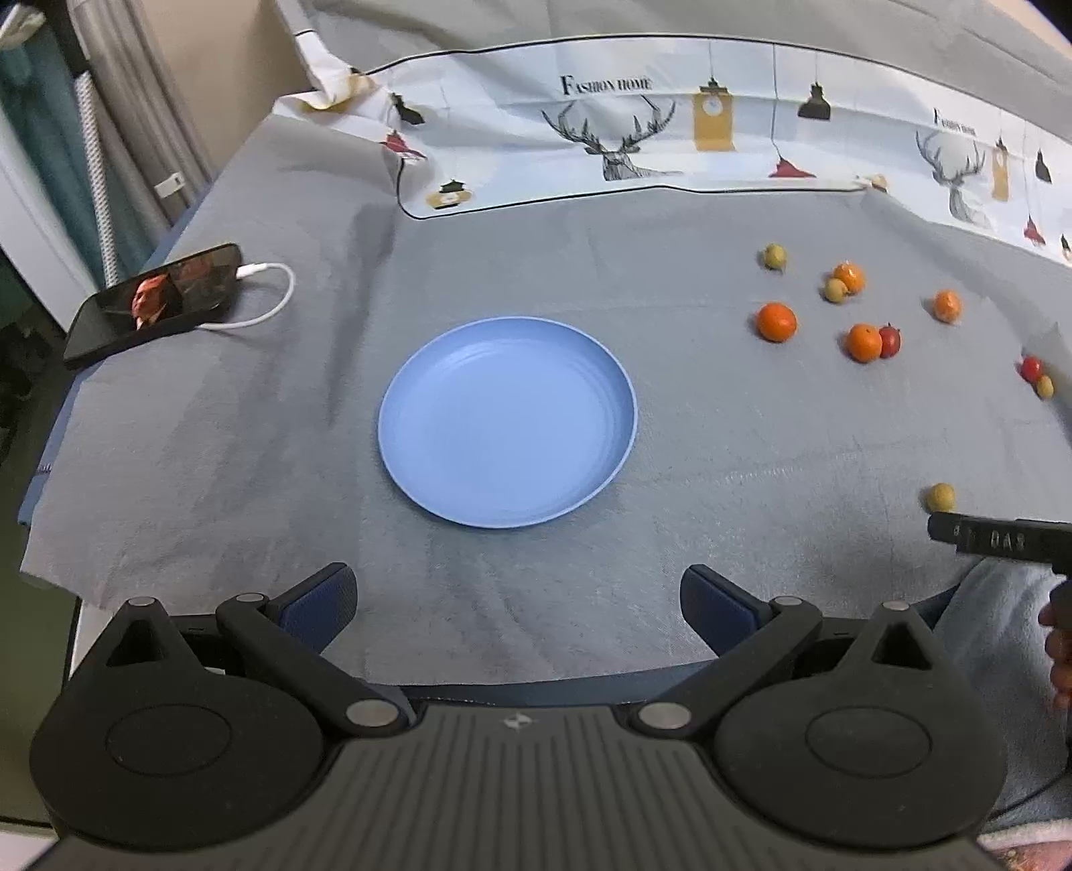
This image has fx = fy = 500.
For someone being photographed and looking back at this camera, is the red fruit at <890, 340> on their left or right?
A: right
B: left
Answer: B
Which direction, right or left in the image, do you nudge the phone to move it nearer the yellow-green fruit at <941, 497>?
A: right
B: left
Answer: A
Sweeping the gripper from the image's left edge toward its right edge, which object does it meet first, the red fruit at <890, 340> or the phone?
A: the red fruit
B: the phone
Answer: B
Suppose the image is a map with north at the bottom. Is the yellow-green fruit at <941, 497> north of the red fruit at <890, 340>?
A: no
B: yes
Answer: B
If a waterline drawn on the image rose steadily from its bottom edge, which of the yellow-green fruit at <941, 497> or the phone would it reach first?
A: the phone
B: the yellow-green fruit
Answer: B
